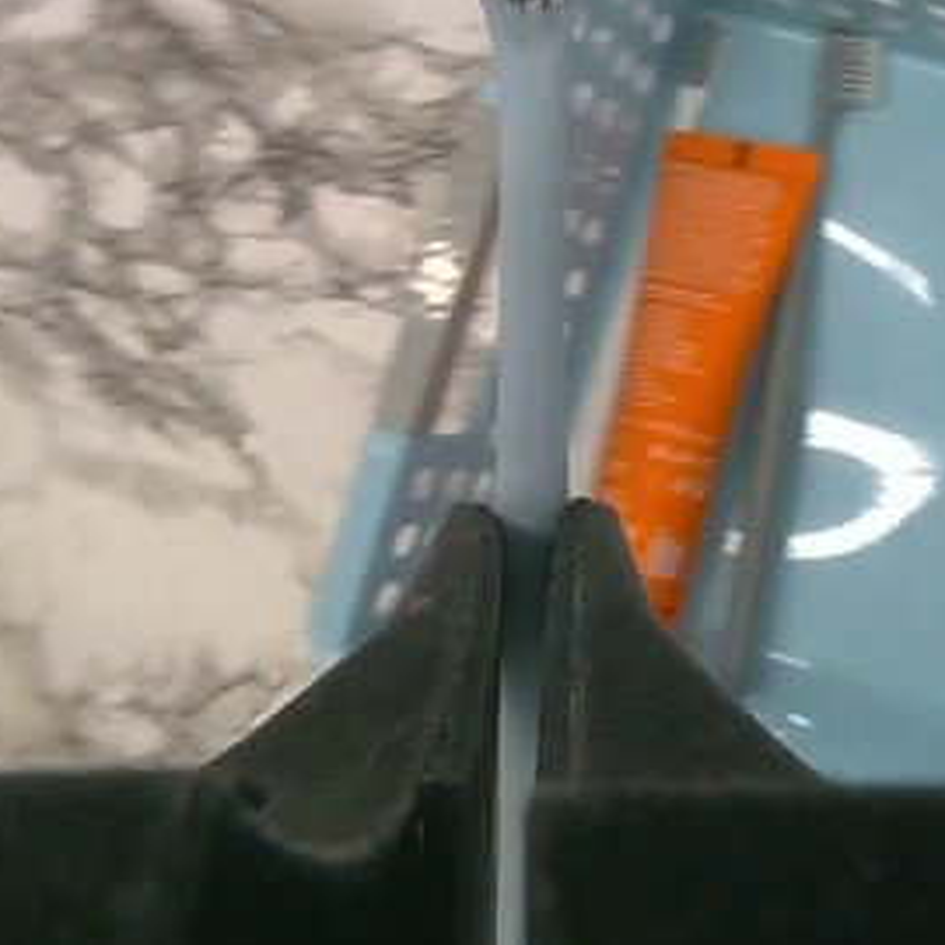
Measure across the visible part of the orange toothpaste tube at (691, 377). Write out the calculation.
Real size: about 3.3 cm
Edge pixels: (624, 360), (743, 390)
Apparent size = sqrt((743 - 624)^2 + (390 - 360)^2) = 123 px
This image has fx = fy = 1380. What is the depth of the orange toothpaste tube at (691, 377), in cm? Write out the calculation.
Depth = focal length * real size / apparent size = 1380 * 3.3 / 123 = 37.0 cm
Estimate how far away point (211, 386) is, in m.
0.438
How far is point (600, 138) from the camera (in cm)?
36.4
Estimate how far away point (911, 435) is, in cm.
36.4
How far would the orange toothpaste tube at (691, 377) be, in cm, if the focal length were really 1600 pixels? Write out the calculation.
Depth = focal length * real size / apparent size = 1600 * 3.3 / 123 = 42.9 cm
